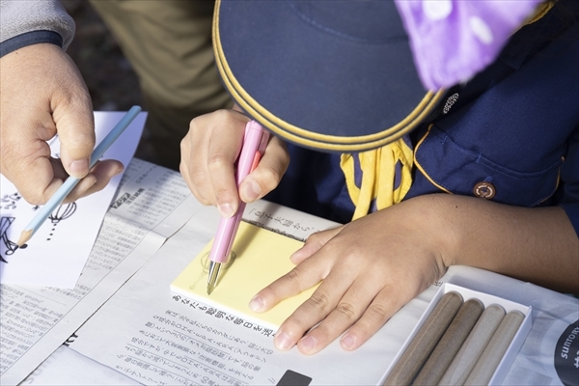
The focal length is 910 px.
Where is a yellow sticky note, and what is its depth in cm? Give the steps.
Location: (244, 275)
Edges: (171, 289), (294, 265)
Size in pixels = √((294 − 171)² + (289 − 265)²) = 125 px
Real size ≈ 9.2 cm
Distance = focal length × real size ÷ size in pixels = 910 × 9.2 ÷ 125 = 67.0 cm
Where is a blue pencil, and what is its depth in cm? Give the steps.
Location: (74, 179)
Edges: (17, 244), (138, 106)
Size in pixels = √((138 − 17)² + (244 − 106)²) = 184 px
Real size ≈ 13.2 cm
Distance = focal length × real size ÷ size in pixels = 910 × 13.2 ÷ 184 = 65.3 cm
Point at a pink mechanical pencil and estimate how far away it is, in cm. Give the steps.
Location: (233, 223)
Edges: (207, 292), (260, 124)
Size in pixels = √((260 − 207)² + (292 − 124)²) = 176 px
Real size ≈ 12.8 cm
Distance = focal length × real size ÷ size in pixels = 910 × 12.8 ÷ 176 = 66.2 cm
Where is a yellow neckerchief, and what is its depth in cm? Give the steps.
Location: (378, 176)
Edges: (350, 199), (410, 148)
Size in pixels = √((410 − 350)² + (199 − 148)²) = 79 px
Real size ≈ 6.5 cm
Distance = focal length × real size ÷ size in pixels = 910 × 6.5 ÷ 79 = 74.9 cm
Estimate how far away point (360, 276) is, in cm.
65.3
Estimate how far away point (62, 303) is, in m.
0.643
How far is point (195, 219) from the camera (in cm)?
71.8
